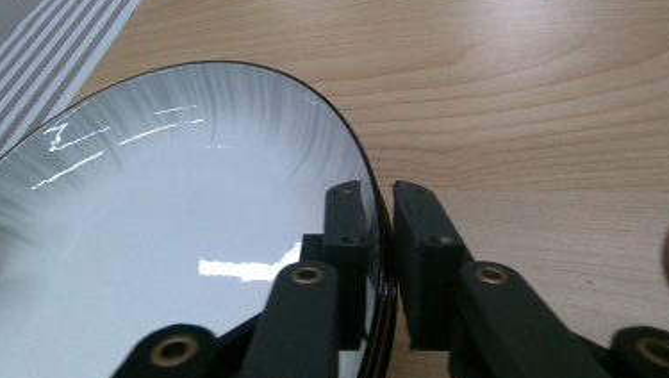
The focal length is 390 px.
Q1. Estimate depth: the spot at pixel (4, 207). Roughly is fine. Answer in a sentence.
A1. The distance from the camera to the spot at pixel (4, 207) is 165 millimetres.

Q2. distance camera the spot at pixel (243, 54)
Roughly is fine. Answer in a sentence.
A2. The picture puts the spot at pixel (243, 54) at a depth of 244 millimetres.

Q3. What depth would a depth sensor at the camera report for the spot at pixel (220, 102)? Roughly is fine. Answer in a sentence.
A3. The spot at pixel (220, 102) sits 164 millimetres from the camera.

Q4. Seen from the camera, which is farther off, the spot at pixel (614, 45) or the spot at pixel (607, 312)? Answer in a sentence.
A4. When the spot at pixel (614, 45) and the spot at pixel (607, 312) are compared by camera distance, the farther is the spot at pixel (614, 45).

